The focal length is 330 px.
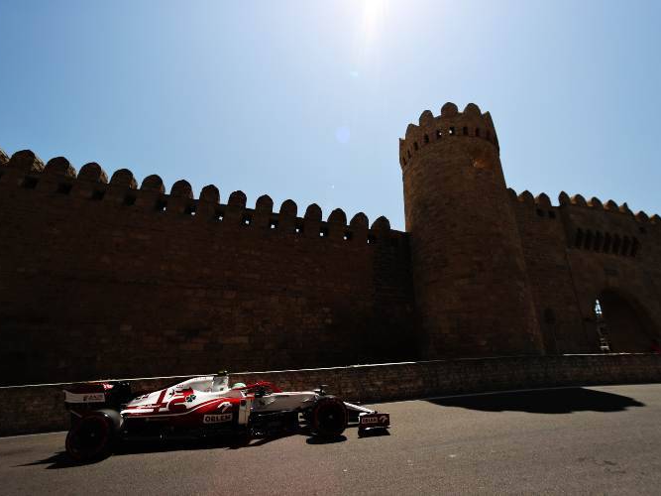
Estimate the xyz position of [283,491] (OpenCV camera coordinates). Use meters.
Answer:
(-0.40, 2.06, 2.82)

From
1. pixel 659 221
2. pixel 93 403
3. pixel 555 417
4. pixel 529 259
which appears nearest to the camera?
pixel 93 403

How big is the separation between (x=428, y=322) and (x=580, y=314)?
8222 millimetres

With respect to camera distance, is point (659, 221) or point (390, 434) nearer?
point (390, 434)

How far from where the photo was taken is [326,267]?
12.1 meters

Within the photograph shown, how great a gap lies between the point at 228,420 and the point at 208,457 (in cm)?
61

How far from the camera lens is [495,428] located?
4.86 m

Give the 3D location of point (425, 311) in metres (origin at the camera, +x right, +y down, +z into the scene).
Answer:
(3.38, 2.27, 11.90)

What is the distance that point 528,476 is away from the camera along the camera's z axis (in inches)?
119

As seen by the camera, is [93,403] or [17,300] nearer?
[93,403]

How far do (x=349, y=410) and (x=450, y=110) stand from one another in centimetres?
1233

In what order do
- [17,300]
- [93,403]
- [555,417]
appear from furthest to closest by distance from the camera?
[17,300], [555,417], [93,403]

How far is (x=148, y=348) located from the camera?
910 cm

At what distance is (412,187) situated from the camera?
45.1 feet

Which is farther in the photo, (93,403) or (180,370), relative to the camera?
(180,370)

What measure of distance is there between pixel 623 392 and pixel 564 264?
8.86 m

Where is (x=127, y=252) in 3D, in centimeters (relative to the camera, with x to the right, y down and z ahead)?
(-605, 13, 982)

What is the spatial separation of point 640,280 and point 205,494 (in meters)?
22.1

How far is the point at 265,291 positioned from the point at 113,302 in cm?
428

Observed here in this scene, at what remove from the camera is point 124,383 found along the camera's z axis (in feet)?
16.6

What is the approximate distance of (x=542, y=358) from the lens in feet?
29.7

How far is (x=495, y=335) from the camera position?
33.3ft

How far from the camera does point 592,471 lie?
10.4 feet
